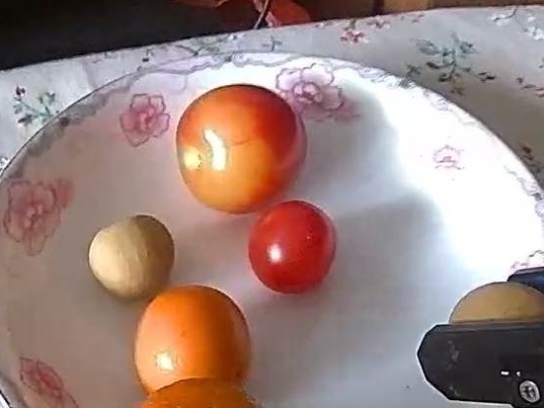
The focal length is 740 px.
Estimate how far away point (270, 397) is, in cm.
20.7
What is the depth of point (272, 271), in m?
0.218
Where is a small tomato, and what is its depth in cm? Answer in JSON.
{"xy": [291, 247], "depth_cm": 21.5}
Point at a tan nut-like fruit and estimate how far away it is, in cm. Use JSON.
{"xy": [130, 257], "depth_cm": 21.2}
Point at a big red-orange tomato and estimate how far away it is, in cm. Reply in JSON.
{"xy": [240, 148], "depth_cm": 22.4}
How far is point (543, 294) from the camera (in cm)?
16.2
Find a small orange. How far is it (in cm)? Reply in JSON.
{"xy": [193, 338], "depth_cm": 18.6}
